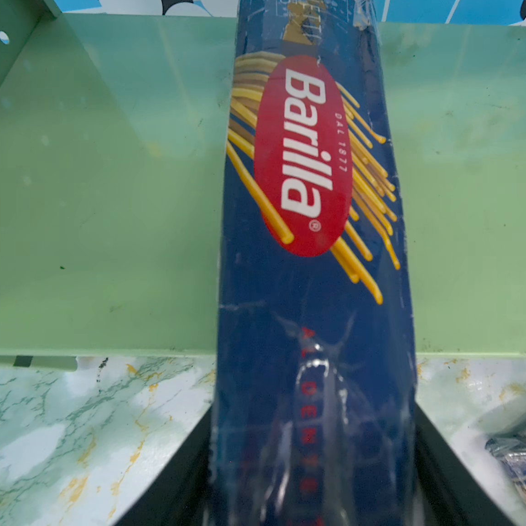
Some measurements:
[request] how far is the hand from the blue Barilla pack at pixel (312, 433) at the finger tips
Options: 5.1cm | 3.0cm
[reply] 3.0cm
